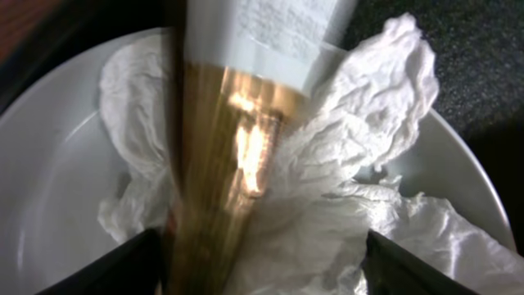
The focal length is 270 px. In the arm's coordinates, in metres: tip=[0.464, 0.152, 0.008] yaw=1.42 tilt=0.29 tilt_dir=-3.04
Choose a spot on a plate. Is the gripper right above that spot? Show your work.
Plate: pixel (64, 168)
Where the gripper would land: (259, 244)
Gap right in the image: about -0.071 m
Gap up in the image: about 0.027 m
Image right, in the arm's axes = (cos(yaw), sin(yaw)) = (cos(1.42), sin(1.42)) = (0.150, 0.989)
Image up, in the arm's axes = (-sin(yaw), cos(yaw)) = (-0.989, 0.150)
Move = gap right * image right + gap up * image up = -0.071 * (0.150, 0.989) + 0.027 * (-0.989, 0.150) = (-0.037, -0.066) m
Goal = tip + move = (0.464, 0.152) + (-0.037, -0.066) = (0.427, 0.086) m
Length of the move = sqrt((-0.037)^2 + (-0.066)^2) = 0.076 m
Lined up (within 0.02 m)? 0.076 >= 0.02, so no
